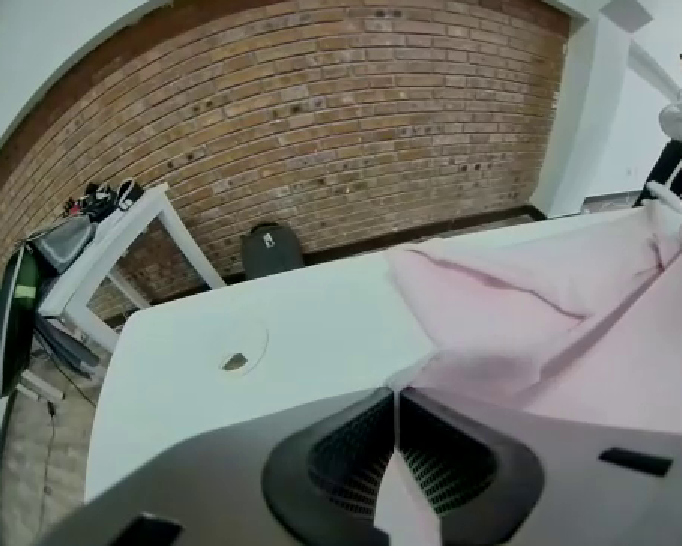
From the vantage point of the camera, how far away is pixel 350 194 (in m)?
1.151

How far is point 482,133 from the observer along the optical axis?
0.965 meters

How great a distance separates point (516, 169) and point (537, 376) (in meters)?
1.597

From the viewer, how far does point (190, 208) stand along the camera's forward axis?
104.8 centimetres

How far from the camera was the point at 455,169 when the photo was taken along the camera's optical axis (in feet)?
3.630

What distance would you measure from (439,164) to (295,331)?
1.226m

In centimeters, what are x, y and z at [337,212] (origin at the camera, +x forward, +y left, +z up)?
(121.2, 2.5, 32.1)

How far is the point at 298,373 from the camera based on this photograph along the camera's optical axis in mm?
163

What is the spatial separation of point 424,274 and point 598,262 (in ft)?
0.689

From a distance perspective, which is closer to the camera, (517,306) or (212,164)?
(517,306)

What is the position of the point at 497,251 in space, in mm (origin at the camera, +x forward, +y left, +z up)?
(190, -154, 22)

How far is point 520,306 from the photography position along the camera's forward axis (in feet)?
0.475

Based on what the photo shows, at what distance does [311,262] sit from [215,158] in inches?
29.15

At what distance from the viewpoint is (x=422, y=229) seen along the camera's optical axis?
135.8 cm

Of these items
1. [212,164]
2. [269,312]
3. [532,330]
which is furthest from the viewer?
[212,164]

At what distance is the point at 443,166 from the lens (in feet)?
3.579

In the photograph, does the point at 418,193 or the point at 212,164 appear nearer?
the point at 212,164

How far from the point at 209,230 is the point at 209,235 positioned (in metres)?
0.026

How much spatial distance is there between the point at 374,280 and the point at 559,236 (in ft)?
0.743

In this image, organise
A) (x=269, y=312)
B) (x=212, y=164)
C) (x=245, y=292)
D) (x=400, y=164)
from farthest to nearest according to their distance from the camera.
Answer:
(x=400, y=164) > (x=212, y=164) > (x=245, y=292) > (x=269, y=312)

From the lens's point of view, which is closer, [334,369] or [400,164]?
[334,369]

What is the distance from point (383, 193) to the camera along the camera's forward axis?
1169 mm

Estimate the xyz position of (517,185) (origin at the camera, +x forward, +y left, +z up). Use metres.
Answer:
(1.209, -1.178, 0.626)
